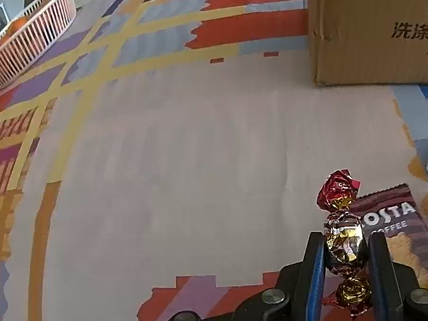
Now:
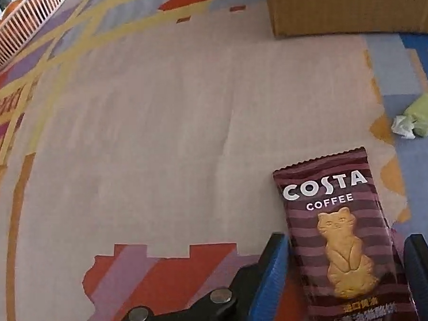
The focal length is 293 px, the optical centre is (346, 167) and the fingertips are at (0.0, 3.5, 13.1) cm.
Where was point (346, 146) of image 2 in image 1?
[392, 183]
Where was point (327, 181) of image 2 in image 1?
[384, 212]
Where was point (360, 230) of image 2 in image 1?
[416, 249]
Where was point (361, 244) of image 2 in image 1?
[418, 260]
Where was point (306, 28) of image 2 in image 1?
[344, 79]
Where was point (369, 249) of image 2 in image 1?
[424, 262]
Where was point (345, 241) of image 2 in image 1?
[406, 257]
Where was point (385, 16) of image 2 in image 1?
[411, 71]
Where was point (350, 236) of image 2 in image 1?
[409, 254]
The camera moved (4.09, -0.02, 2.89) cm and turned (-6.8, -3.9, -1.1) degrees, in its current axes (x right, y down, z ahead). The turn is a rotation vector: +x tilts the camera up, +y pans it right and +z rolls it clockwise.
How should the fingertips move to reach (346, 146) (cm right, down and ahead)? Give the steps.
Match in image 1: (392, 183)
Lens distortion: small
Without the rotation = (392, 183) rotated by (6.8, 3.9, 1.1) degrees = (413, 149)
Shift in x = 413 − 346 = 67 px
Pixels from centre = 413 − 346 = 67 px
Depth = (focal length × move right − pixels from centre × move ahead) / shift = (293 × 4.09 − 67 × 2.89) / 67 = (1198.37 − 193.63) / 67 = 1004.74 / 67 = 15.0 cm
Right of the camera = (x − centre x) × depth / focal length = (346 − 346) × 15.0 / 293 = 0.0 cm
Down from the camera = (y − centre y) × depth / focal length = (146 − 167) × 15.0 / 293 = -1.1 cm
From the fingertips = (right, down, depth) − fingertips = (0.0, -1.1, 15.0) − (0.0, 3.5, 13.1) = (0.0, -4.6, 1.9) cm
Between the fingers? no
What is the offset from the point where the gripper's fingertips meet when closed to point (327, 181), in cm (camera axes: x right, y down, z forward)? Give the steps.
Match in image 1: (384, 212)
Lens distortion: small
Without the rotation = (384, 212) rotated by (6.8, 3.9, 1.1) degrees = (403, 178)
Shift in x = 403 − 327 = 76 px
Pixels from centre = 403 − 346 = 57 px
Depth = (focal length × move right − pixels from centre × move ahead) / shift = (293 × 4.09 − 57 × 2.89) / 76 = (1198.37 − 164.73) / 76 = 1033.64 / 76 = 13.6 cm
Right of the camera = (x − centre x) × depth / focal length = (327 − 346) × 13.6 / 293 = -0.9 cm
Down from the camera = (y − centre y) × depth / focal length = (181 − 167) × 13.6 / 293 = 0.6 cm
From the fingertips = (right, down, depth) − fingertips = (-0.9, 0.6, 13.6) − (0.0, 3.5, 13.1) = (-0.9, -2.9, 0.5) cm
Between the fingers? no
